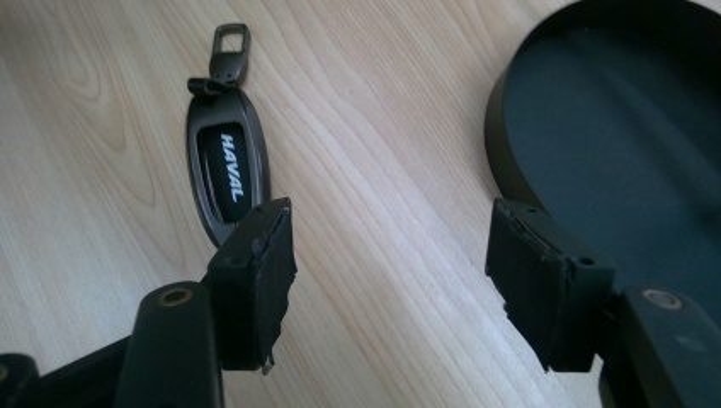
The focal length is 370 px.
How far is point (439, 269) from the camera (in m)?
0.196
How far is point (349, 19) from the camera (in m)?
0.231
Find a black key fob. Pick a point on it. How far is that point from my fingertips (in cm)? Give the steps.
Where the fingertips would meet: pixel (389, 225), depth ~ 11.2 cm
Black key fob: pixel (227, 141), depth ~ 19.3 cm
Forward = object depth - fingertip depth = 19.3 - 11.2 = 8.1 cm
Right of the fingertips ~ -7.8 cm
Down from the fingertips ~ -3.9 cm
Total distance = sqrt(forward**2 + right**2 + down**2) = sqrt(8.1**2 + (-7.8)**2 + (-3.9)**2) = 11.9 cm
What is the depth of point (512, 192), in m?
0.196
